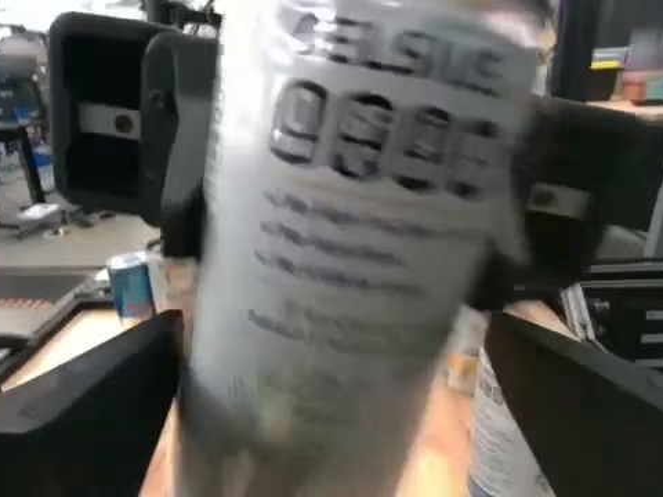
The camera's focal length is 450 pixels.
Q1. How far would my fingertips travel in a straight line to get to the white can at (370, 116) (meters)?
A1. Close to 0.063 m.

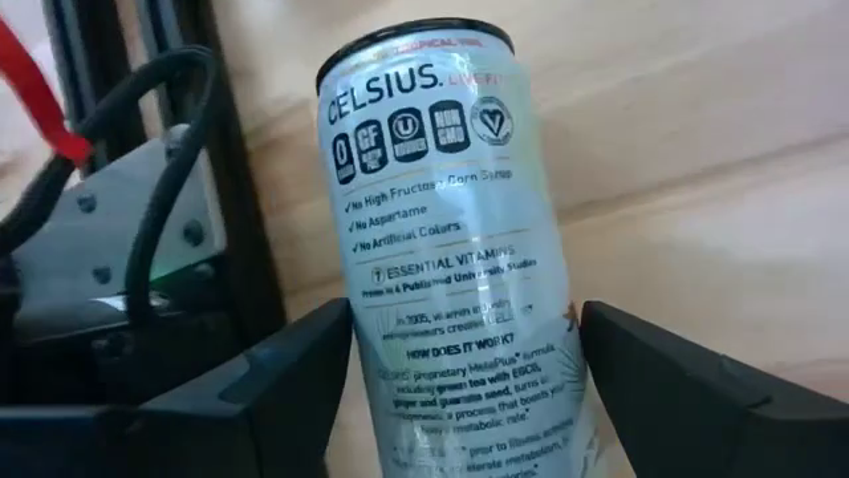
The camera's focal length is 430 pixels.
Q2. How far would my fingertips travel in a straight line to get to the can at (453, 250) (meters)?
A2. Close to 0.030 m.

